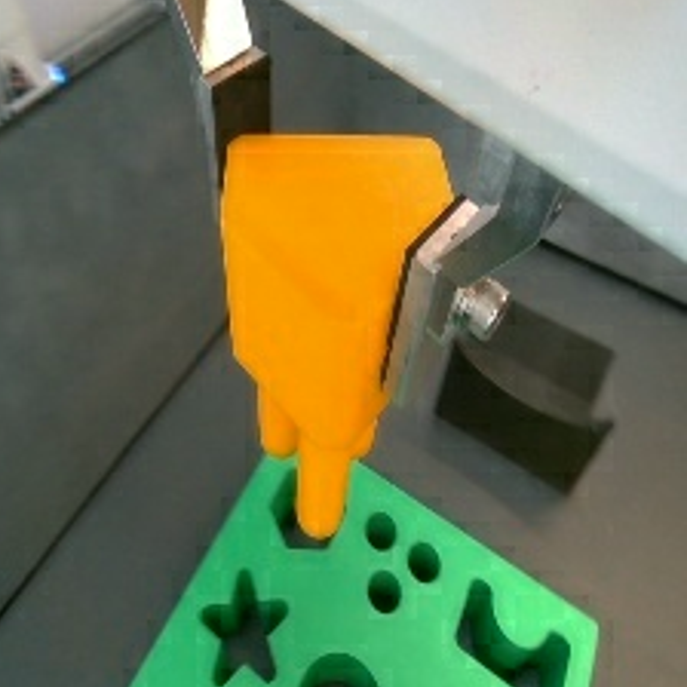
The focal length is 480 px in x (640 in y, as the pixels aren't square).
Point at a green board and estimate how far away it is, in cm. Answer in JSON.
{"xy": [455, 657], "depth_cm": 28.8}
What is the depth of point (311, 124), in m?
0.571
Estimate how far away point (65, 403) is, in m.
0.390
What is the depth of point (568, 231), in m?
0.519
